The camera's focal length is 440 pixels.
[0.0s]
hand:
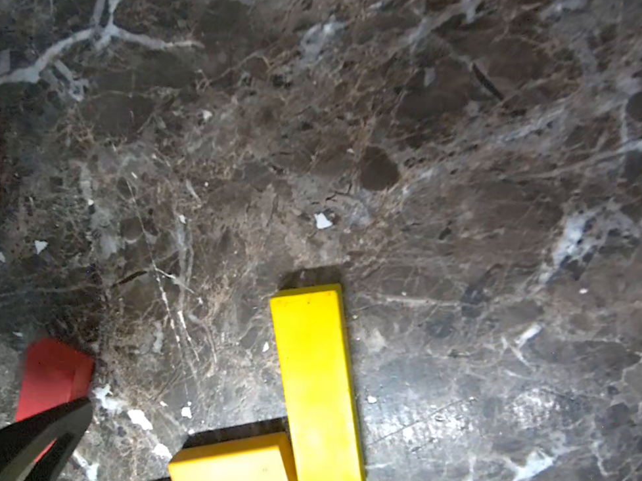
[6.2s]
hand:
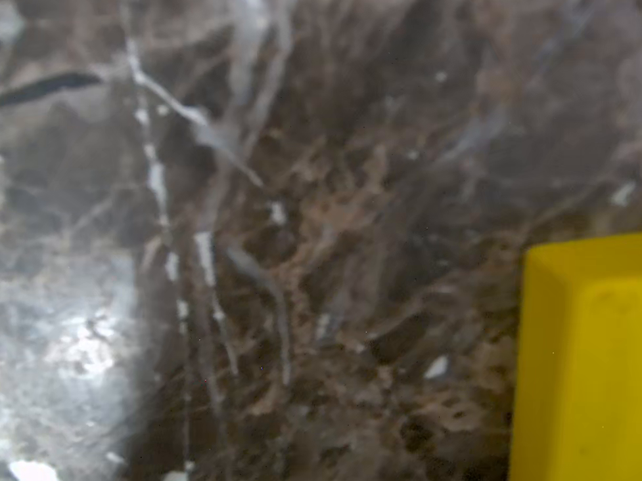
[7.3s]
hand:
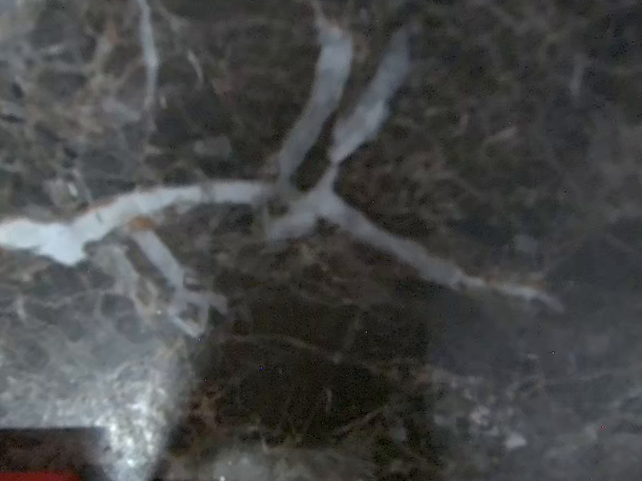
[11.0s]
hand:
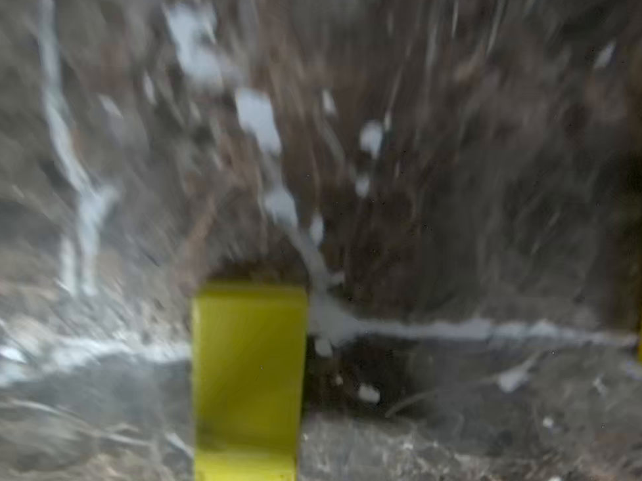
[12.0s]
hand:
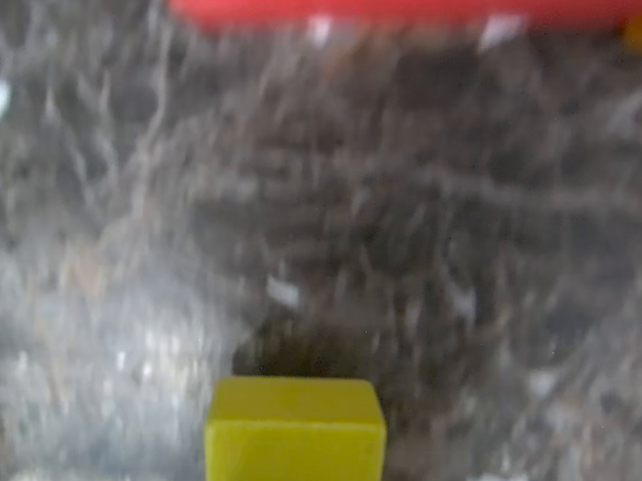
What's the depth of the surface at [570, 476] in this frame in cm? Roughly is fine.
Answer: 9 centimeters
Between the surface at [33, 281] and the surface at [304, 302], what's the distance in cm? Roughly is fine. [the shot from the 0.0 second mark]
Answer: 15 centimeters
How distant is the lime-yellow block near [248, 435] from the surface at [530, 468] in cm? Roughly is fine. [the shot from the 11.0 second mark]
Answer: 9 centimeters
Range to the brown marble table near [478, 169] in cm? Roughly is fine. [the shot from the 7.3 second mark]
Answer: 8 centimeters
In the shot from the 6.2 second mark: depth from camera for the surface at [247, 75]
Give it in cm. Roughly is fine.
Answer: 7 centimeters
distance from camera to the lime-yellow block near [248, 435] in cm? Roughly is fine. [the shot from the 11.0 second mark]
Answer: 11 centimeters
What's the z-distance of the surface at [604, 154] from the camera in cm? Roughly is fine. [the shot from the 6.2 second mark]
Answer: 7 centimeters
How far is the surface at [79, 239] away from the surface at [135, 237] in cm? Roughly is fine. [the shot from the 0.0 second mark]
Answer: 3 centimeters
